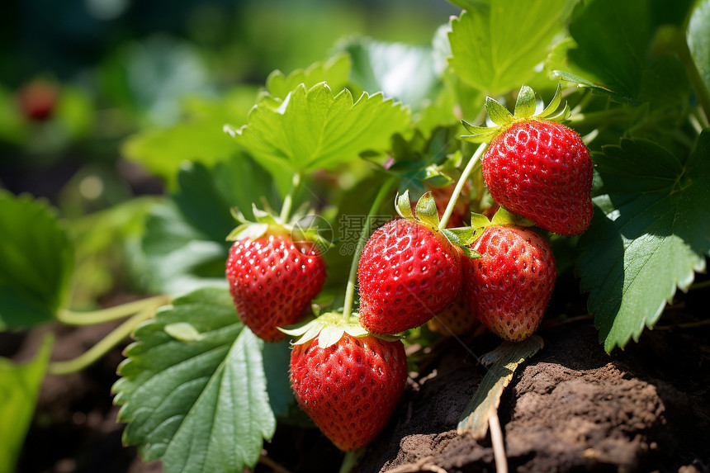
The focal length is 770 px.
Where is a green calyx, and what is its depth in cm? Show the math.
Position in the image: (329, 329)
Edges: (279, 329), (399, 337)
Span in pixels = √((399 - 279)² + (337 - 329)²) = 120 px
Physical span ≈ 3.2 cm
Distance = focal length × physical span / span in pixels = 770 × 3.2 / 120 = 20.5 cm
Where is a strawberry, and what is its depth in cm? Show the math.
Position in the image: (537, 165)
Edges: (489, 97), (579, 231)
Span in pixels = √((579 - 489)² + (231 - 97)²) = 161 px
Physical span ≈ 4.1 cm
Distance = focal length × physical span / span in pixels = 770 × 4.1 / 161 = 19.6 cm
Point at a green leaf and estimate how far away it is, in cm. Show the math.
Position in the image: (319, 129)
Edges: (238, 142), (408, 115)
Span in pixels = √((408 - 238)² + (142 - 115)²) = 172 px
Physical span ≈ 5.1 cm
Distance = focal length × physical span / span in pixels = 770 × 5.1 / 172 = 22.8 cm
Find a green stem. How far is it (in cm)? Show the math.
Position in the image: (362, 245)
Edges: (343, 318), (390, 177)
Span in pixels = √((390 - 343)² + (318 - 177)²) = 149 px
Physical span ≈ 4.2 cm
Distance = focal length × physical span / span in pixels = 770 × 4.2 / 149 = 21.7 cm
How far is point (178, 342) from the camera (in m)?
0.243
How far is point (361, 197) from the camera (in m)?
0.248
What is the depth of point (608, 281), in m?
0.200
